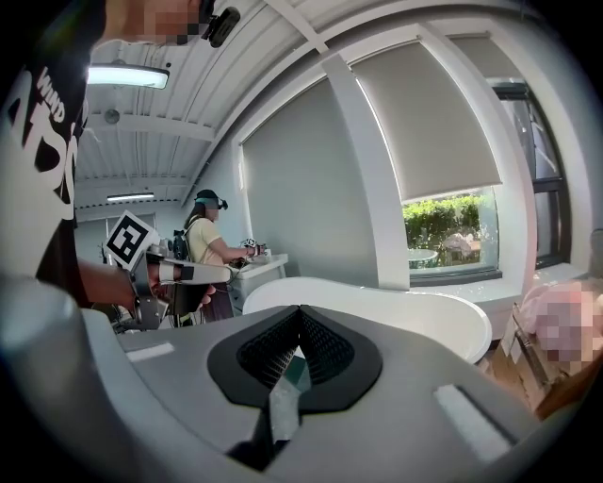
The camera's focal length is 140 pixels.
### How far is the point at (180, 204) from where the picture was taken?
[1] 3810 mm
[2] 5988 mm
[1]

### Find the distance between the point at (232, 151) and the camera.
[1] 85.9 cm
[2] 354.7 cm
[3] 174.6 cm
[3]

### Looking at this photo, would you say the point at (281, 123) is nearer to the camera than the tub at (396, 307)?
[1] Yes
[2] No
[2]

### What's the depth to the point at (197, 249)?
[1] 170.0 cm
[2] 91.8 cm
[2]

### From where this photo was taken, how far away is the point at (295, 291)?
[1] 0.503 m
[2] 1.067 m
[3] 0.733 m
[2]

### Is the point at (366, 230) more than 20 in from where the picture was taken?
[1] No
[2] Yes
[2]

